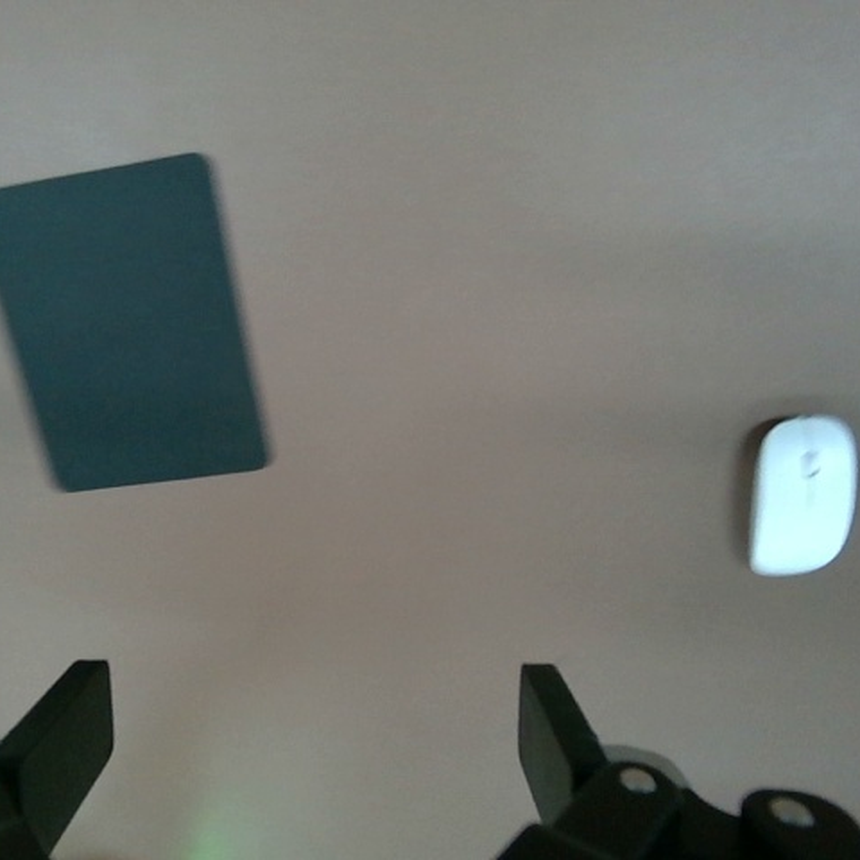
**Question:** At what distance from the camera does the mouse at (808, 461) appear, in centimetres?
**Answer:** about 43.9 cm

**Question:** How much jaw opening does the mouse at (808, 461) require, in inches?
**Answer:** about 2.5 in

